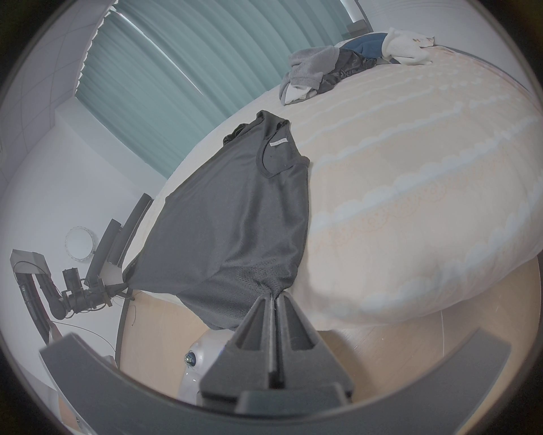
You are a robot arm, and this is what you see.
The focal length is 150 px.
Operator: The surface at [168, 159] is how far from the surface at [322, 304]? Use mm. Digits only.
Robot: 2678
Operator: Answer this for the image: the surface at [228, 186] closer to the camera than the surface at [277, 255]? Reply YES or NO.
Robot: NO.
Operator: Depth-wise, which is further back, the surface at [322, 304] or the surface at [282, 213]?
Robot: surface at [282, 213]
